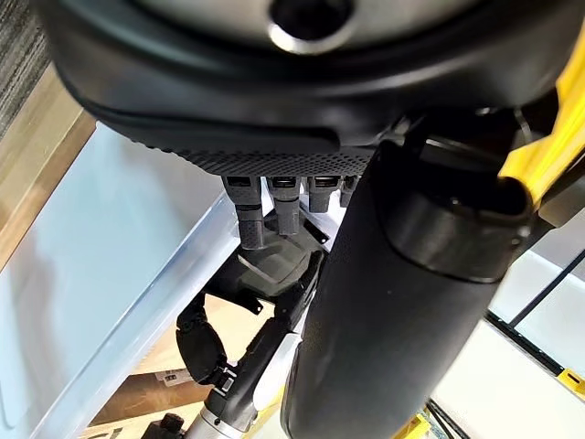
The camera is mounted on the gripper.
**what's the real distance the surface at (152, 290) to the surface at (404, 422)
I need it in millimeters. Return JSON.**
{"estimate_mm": 179}

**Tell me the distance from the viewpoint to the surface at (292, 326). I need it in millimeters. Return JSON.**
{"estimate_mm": 341}

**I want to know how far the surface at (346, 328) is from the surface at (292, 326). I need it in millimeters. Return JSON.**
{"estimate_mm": 293}

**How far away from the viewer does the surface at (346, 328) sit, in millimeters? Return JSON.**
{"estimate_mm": 65}

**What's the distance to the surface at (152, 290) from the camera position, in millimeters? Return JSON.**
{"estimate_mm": 194}

